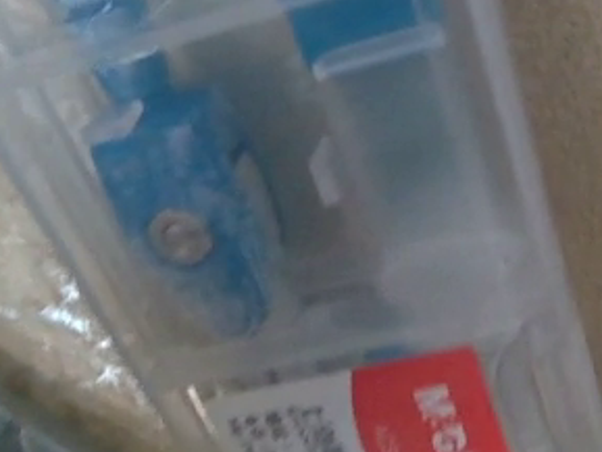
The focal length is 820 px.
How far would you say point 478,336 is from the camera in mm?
71

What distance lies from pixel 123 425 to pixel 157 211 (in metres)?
0.045

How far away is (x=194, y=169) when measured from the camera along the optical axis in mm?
70

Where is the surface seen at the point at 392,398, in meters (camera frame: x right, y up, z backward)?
(0.009, -0.016, -0.075)

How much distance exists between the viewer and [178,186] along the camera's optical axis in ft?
0.234

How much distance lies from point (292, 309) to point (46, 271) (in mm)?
35

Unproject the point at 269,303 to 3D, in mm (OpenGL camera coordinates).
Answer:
(-3, -7, -75)

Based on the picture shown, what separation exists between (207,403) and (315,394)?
0.011 m

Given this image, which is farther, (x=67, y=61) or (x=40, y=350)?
(x=40, y=350)

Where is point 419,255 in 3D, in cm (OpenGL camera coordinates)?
(1.0, -0.3, -7.0)

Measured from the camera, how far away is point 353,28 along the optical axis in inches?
2.40

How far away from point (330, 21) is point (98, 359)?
0.190 ft

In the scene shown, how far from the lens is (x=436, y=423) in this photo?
0.249ft

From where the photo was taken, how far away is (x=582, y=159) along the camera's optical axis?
0.078 m

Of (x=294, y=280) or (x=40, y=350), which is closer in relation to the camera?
(x=294, y=280)

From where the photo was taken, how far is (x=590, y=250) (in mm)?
84

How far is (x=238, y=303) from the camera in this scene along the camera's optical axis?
75 millimetres

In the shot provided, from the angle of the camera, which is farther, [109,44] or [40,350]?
[40,350]

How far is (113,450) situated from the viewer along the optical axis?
0.110 metres
